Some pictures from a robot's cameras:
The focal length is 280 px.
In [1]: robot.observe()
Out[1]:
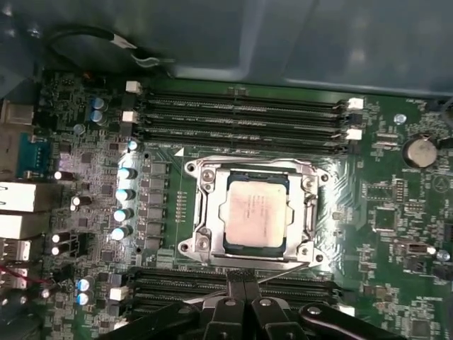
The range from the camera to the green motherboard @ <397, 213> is 8in.
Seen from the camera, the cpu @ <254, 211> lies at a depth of 7in.
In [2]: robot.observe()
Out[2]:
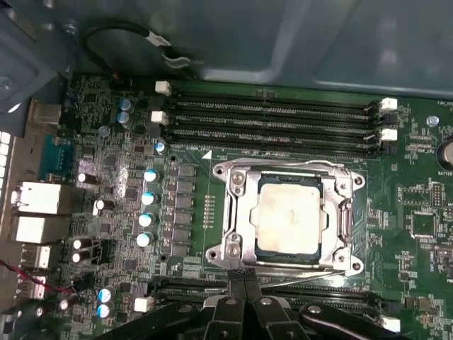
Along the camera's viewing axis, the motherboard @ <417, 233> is 7in out.
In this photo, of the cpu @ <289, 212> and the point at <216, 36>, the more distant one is the cpu @ <289, 212>.
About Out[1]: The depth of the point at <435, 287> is 8in.
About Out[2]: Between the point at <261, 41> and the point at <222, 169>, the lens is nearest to the point at <261, 41>.
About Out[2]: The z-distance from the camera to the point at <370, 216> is 7in.
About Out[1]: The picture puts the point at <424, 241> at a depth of 8in.
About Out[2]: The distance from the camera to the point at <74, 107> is 8in.
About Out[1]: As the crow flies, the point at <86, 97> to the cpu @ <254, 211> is 6in.
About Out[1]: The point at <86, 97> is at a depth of 8in.
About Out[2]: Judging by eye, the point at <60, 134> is 8in from the camera.
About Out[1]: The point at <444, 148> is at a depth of 8in.
